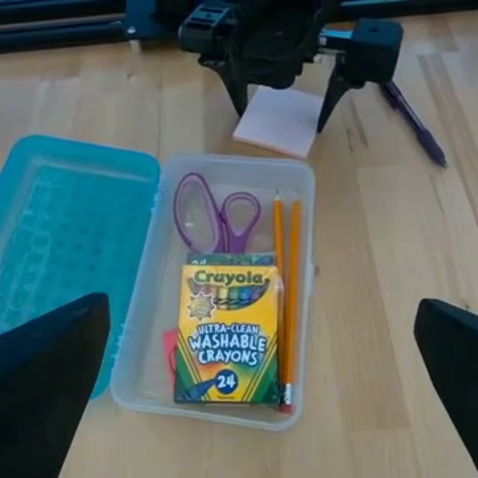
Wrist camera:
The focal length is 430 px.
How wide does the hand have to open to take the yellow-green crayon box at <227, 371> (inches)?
Around 2.7 inches across.
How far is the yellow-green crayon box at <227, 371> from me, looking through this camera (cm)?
It's 28.8 centimeters away.
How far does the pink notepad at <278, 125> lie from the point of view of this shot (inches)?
Around 16.9 inches.
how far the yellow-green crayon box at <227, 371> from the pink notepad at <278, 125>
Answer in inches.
I'd say 9.9 inches.
